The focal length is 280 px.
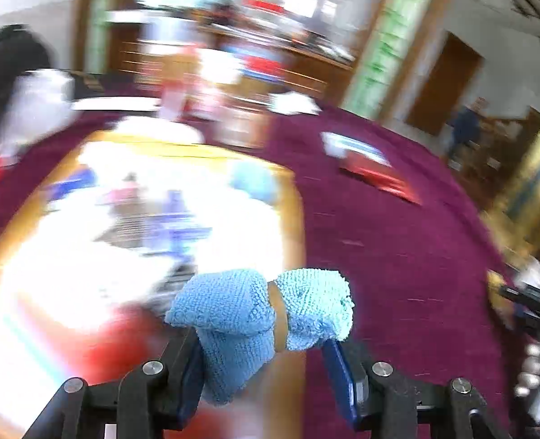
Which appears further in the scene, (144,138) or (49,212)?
(144,138)

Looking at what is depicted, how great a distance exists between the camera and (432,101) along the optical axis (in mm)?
3960

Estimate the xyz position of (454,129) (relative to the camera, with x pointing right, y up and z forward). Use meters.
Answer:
(2.190, 1.118, 2.644)

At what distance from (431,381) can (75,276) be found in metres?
0.33

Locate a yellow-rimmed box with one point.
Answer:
(295, 220)

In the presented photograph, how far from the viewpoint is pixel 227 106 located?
0.37 metres

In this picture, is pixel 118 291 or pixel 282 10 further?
pixel 282 10

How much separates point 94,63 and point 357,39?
144.9 cm

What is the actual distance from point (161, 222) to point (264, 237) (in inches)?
3.53

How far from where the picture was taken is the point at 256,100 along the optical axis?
0.35 metres

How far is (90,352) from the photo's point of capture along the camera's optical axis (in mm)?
125

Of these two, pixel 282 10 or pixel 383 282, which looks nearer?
pixel 383 282

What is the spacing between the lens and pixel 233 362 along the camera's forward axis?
89 millimetres

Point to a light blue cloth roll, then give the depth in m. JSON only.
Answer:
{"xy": [256, 315], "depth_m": 0.087}

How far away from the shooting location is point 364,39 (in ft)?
3.36

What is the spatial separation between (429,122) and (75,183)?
5320mm

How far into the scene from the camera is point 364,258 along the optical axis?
12.19 inches

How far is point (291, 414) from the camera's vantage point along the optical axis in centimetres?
16.2

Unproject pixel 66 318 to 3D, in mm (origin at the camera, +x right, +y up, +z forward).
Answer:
(-135, -62, 138)
